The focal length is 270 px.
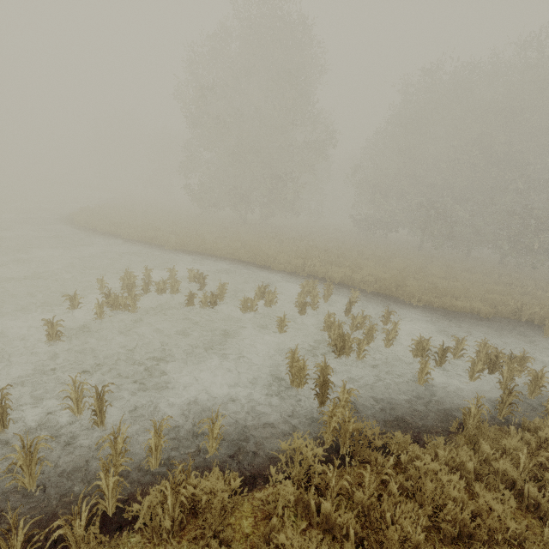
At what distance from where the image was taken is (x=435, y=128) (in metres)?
26.8

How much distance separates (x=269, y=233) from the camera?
23812 millimetres

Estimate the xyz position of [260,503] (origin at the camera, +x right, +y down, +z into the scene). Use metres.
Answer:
(-0.17, 2.75, 3.30)

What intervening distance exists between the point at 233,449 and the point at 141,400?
6.65 feet

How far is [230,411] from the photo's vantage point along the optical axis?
5.05m

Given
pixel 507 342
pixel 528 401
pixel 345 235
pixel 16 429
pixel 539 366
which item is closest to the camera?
pixel 16 429

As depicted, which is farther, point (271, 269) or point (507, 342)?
point (271, 269)

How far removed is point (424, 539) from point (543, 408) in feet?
17.2

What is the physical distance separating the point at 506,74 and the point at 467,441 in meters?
27.2

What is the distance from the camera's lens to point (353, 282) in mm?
14172

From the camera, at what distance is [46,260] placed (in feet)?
39.1

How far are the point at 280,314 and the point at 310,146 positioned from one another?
20387 mm

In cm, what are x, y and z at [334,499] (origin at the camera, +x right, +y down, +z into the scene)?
(76, 286, 348)

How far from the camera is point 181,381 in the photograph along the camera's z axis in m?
5.73

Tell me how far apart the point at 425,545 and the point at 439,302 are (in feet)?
35.4

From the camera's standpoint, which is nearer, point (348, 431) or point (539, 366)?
point (348, 431)

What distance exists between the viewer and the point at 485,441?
4641 mm

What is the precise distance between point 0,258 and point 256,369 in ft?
40.8

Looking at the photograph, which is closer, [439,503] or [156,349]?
[439,503]

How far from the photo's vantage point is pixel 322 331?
8.88 metres

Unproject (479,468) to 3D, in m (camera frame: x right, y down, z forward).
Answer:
(3.10, 2.95, 4.16)

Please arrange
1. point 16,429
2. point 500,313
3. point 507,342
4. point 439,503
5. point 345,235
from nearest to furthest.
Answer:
point 439,503 < point 16,429 < point 507,342 < point 500,313 < point 345,235

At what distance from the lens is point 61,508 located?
3.20 meters
